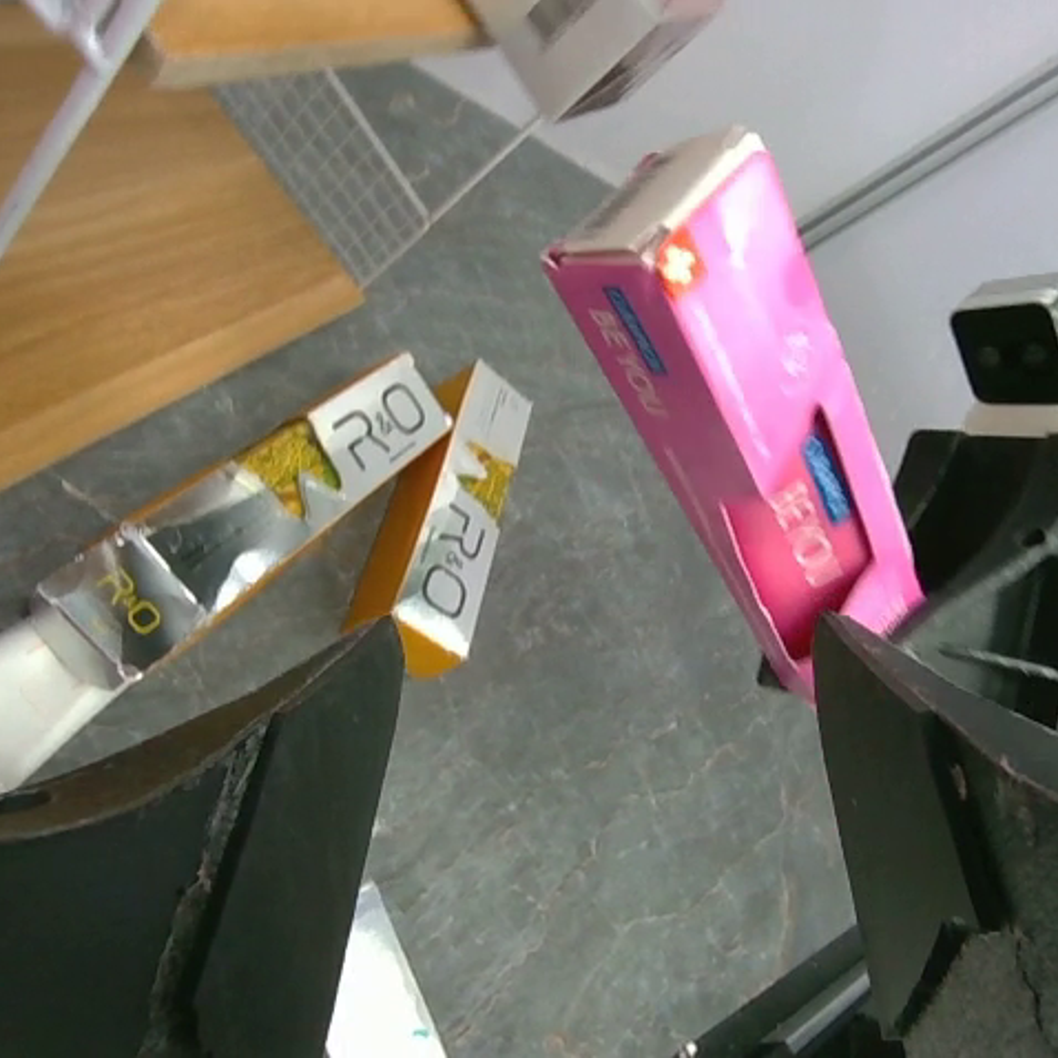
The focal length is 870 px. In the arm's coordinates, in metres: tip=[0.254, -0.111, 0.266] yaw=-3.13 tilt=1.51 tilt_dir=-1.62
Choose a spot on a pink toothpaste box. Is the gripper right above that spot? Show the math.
Pink toothpaste box: pixel (682, 282)
Spot straight below the gripper: (60, 875)
Error right in the image ≈ -0.008 m (measured in the arm's xy plane; from this camera angle, the point appears right of the landing spot)
Error up in the image ≈ 0.064 m
Image right, in the arm's axes = (cos(yaw), sin(yaw)) = (cos(-3.13), sin(-3.13)) = (-1.000, -0.012)
Image up, in the arm's axes = (-sin(yaw), cos(yaw)) = (0.012, -1.000)
Move = error right × image right + error up × image up = -0.008 × (-1.000, -0.012) + 0.064 × (0.012, -1.000) = (0.009, -0.064) m
Goal = tip + move = (0.254, -0.111) + (0.009, -0.064) = (0.263, -0.175) m
Length of the move = √(0.009² + (-0.064)²) = 0.065 m
Lined up (within 0.02 m)? 0.065 ≥ 0.02, so no
